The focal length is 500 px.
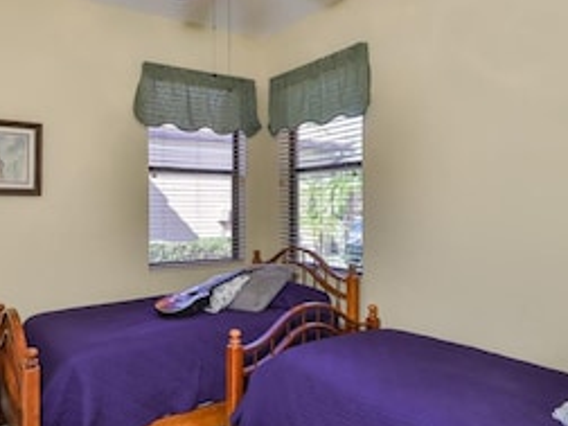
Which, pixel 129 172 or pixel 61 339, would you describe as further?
pixel 129 172

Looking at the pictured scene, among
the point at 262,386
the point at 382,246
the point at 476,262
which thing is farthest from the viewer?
the point at 382,246

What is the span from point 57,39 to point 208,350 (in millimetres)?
2229

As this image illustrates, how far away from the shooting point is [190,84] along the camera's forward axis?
367 centimetres

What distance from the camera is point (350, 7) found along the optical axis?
11.0 ft

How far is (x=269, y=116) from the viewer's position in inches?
159

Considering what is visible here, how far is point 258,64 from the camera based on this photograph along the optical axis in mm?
4057

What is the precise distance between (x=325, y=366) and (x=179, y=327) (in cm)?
87

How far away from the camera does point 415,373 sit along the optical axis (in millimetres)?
2138

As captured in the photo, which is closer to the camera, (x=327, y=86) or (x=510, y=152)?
(x=510, y=152)

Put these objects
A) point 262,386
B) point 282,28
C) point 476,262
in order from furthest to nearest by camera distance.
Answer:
point 282,28 → point 476,262 → point 262,386

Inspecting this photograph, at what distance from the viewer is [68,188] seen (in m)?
3.24

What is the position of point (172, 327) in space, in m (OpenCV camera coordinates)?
(-0.62, 0.60, 2.64)

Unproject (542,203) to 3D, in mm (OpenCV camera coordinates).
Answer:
(1165, -55, 2471)

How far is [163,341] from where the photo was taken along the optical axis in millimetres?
2527

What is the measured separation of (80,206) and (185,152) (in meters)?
0.92

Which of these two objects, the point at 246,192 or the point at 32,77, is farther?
the point at 246,192

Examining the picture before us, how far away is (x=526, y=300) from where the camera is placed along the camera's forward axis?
2.55 meters

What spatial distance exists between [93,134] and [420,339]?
242 cm

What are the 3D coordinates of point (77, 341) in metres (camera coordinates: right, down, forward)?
(-1.05, 0.63, 2.45)

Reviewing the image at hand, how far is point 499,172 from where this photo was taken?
2629mm

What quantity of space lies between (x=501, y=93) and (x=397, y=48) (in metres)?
0.74

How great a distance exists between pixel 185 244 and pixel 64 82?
1482 millimetres
